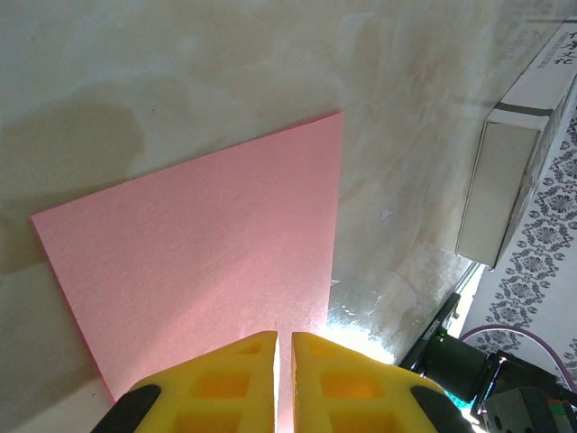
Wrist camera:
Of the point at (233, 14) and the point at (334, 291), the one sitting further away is the point at (334, 291).
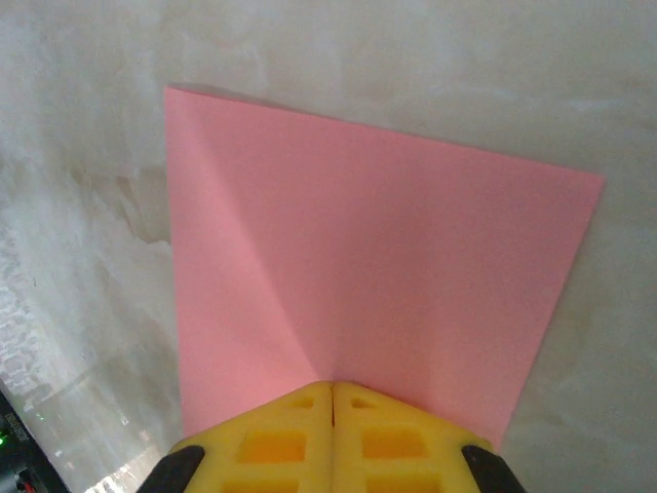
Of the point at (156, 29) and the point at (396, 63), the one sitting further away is the point at (156, 29).
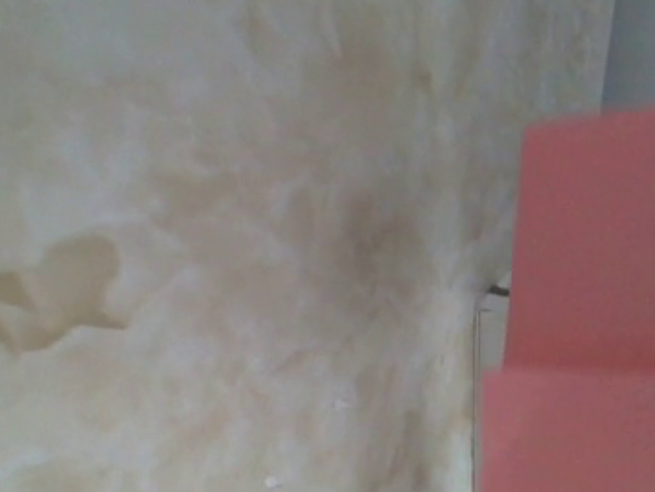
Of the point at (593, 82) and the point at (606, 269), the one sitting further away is the point at (593, 82).
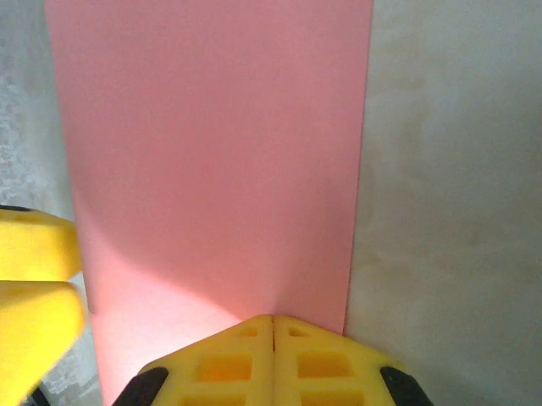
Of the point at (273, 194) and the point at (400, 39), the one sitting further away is the point at (273, 194).
